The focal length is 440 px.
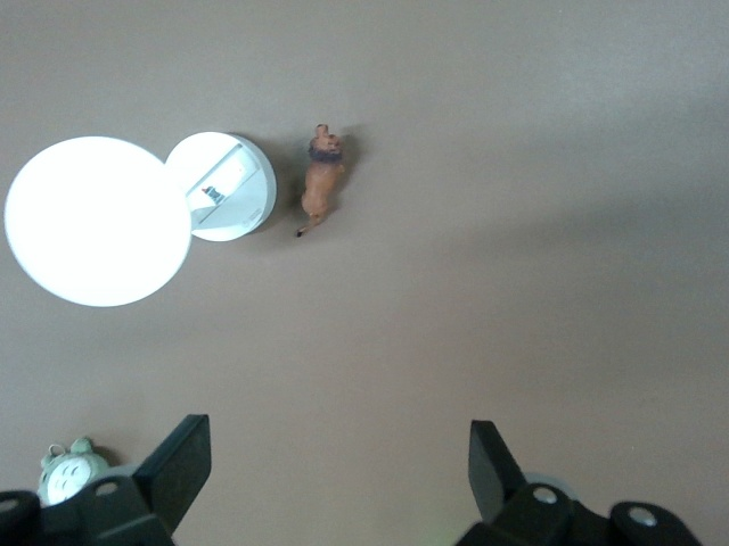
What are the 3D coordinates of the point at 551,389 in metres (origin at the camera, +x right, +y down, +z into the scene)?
(0.232, 0.141, 0.555)

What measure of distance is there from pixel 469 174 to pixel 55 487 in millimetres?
666

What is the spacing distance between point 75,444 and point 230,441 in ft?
0.739

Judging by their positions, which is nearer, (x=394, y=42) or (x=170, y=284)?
(x=394, y=42)

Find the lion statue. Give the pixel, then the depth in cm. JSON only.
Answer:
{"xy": [321, 182], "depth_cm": 44.9}

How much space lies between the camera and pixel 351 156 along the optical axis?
0.494 meters

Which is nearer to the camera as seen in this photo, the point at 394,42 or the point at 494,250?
the point at 394,42

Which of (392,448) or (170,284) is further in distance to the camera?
(392,448)

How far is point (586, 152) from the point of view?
474 mm

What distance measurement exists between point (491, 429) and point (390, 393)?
0.444 m

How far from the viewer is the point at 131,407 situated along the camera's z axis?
61.0cm

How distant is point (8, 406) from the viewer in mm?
623

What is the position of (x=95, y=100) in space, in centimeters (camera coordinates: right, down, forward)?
(-31.0, -20.1, 49.6)

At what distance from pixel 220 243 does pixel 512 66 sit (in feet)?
1.254

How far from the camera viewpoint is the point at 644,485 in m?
0.584

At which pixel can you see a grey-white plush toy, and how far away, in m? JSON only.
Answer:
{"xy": [70, 469], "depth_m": 0.589}

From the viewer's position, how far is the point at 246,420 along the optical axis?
601 millimetres

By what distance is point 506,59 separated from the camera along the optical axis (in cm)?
45.5

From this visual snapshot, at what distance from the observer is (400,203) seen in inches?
19.85
